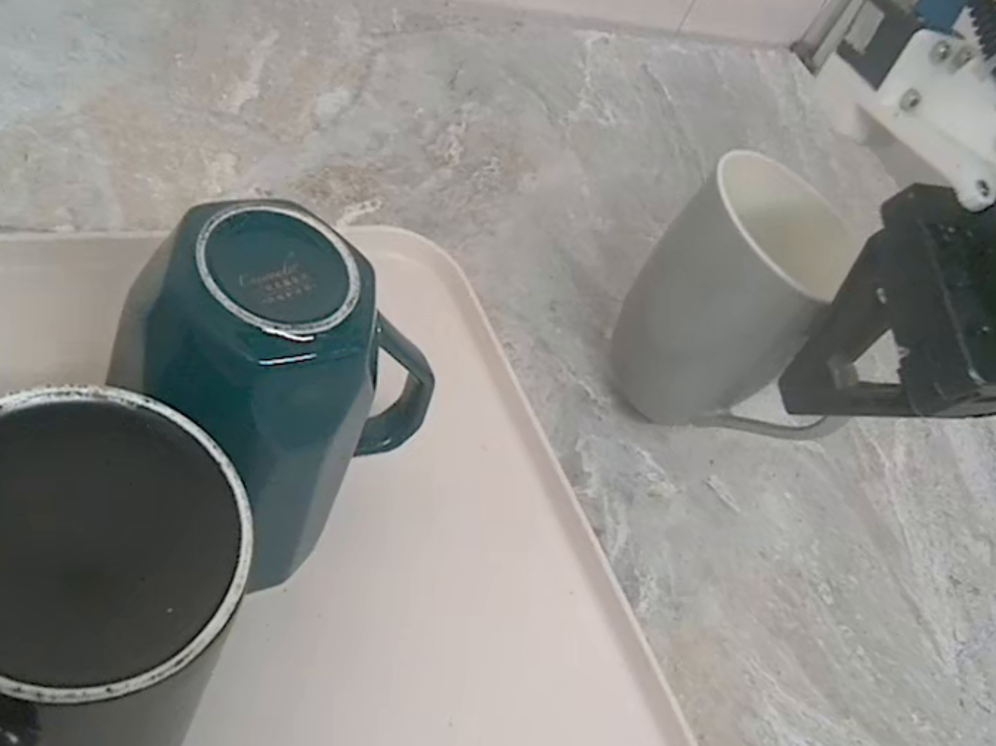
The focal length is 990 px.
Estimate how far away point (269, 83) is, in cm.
50.5
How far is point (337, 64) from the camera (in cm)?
54.0
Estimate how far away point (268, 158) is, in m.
0.474
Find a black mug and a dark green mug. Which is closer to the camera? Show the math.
Black mug: at (68, 511), depth ≈ 22.9 cm
Dark green mug: at (256, 333), depth ≈ 26.4 cm
Depths: 22.9 < 26.4
Closer: black mug
